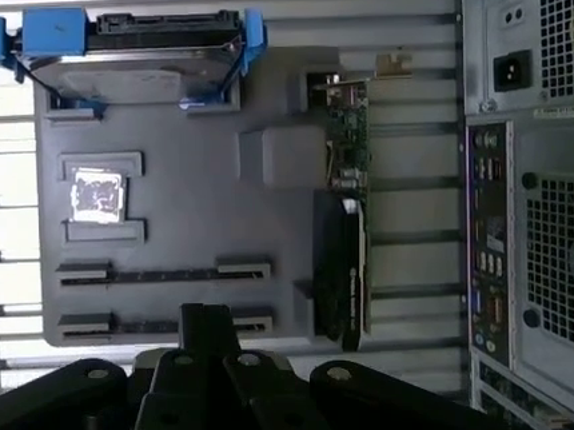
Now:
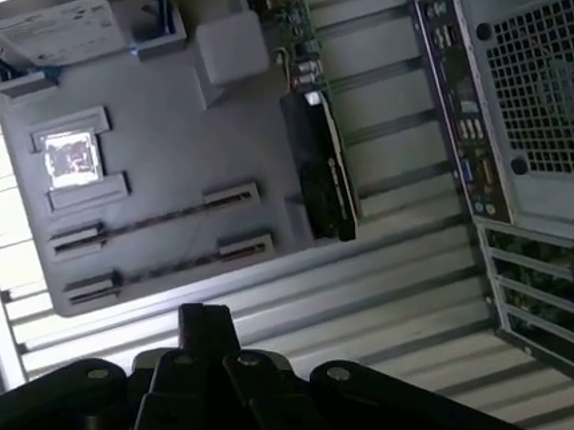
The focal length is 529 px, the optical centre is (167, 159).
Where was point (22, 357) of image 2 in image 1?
[0, 373]
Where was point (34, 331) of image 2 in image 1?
[18, 350]
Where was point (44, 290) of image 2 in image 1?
[39, 312]
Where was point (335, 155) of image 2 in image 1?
[358, 267]
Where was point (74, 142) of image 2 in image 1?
[104, 180]
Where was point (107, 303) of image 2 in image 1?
[97, 343]
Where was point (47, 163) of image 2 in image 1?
[72, 194]
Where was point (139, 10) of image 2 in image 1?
[205, 82]
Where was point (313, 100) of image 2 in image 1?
[349, 208]
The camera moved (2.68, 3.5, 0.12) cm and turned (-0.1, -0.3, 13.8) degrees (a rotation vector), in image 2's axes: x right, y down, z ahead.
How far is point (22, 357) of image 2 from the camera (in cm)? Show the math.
Match in image 1: (0, 373)
Lens distortion: small
Corrected for the turn = (0, 373) rotated by (0.1, 0.3, -13.8) degrees = (59, 405)
Parallax in y = 405 - 357 = 48 px
Pixels from centre = 405 - 159 = 246 px
Depth = (focal length * move down - pixels from centre * move ahead) / parallax = (529 * 3.5 - 246 * 0.12) / 48 = (1851.5 - 29.52) / 48 = 1821.98 / 48 = 38.0 cm
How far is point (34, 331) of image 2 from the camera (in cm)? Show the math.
Match in image 1: (18, 350)
Lens distortion: small
Corrected for the turn = (18, 350) rotated by (0.1, 0.3, -13.8) degrees = (71, 378)
Parallax in y = 378 - 331 = 47 px
Pixels from centre = 378 - 159 = 219 px
Depth = (focal length * move down - pixels from centre * move ahead) / parallax = (529 * 3.5 - 219 * 0.12) / 47 = (1851.5 - 26.28) / 47 = 1825.22 / 47 = 38.8 cm
